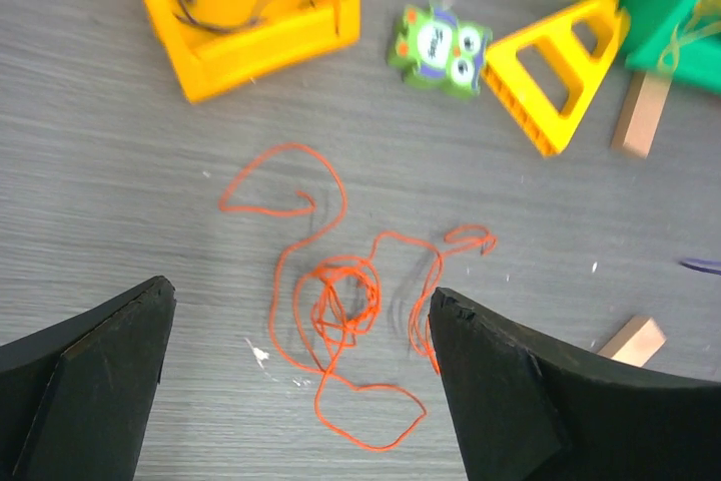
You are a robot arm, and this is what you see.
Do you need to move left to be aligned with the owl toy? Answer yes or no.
No
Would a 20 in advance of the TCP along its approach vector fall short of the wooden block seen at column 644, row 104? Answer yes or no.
No
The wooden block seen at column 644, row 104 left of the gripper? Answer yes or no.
No
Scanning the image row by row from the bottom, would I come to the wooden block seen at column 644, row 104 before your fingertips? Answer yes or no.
No
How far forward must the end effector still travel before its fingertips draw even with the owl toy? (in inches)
8.5
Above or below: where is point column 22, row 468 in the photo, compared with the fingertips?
Below
